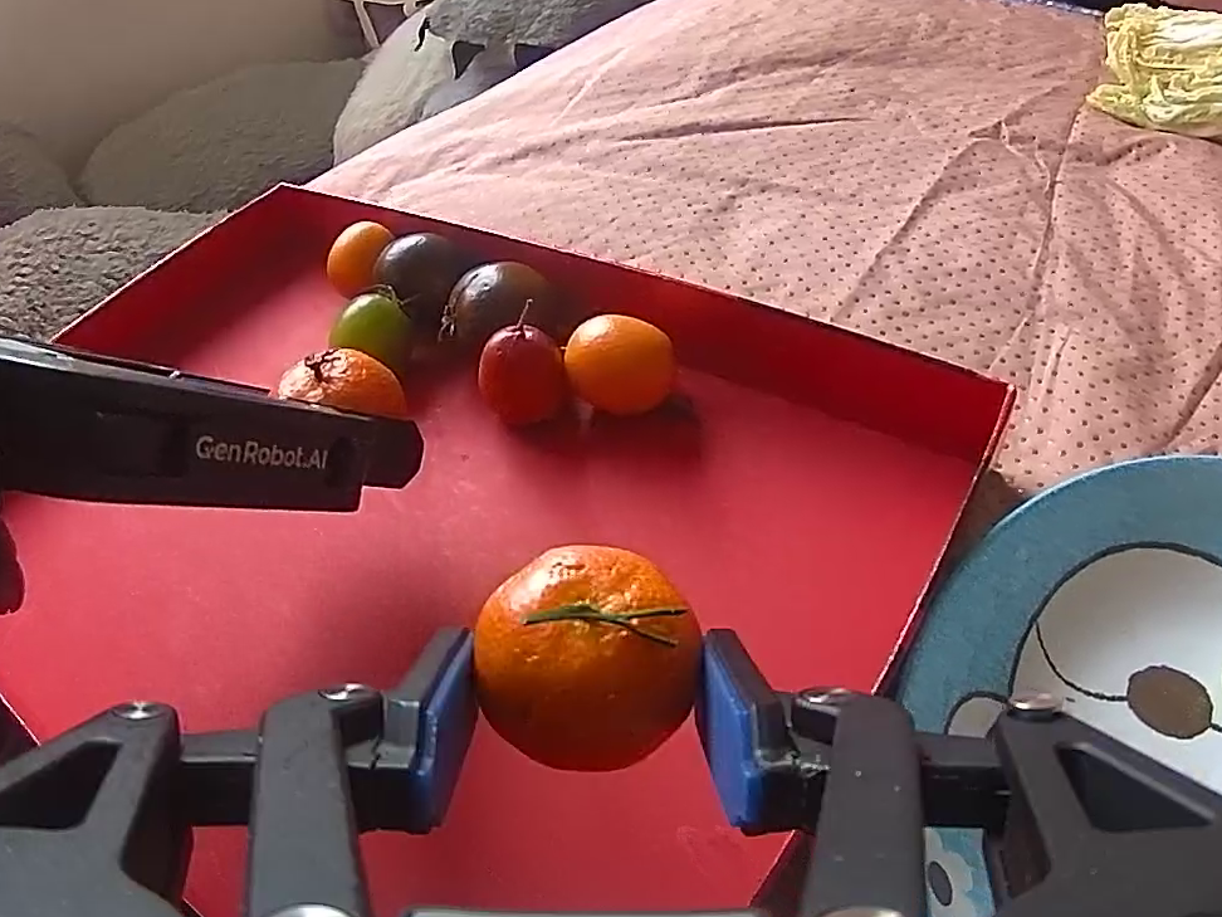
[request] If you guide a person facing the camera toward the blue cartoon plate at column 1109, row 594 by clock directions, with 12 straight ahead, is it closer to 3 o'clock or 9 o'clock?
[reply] 9 o'clock
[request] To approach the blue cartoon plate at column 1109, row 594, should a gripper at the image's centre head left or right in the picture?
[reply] right
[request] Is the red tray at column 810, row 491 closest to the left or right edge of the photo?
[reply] right
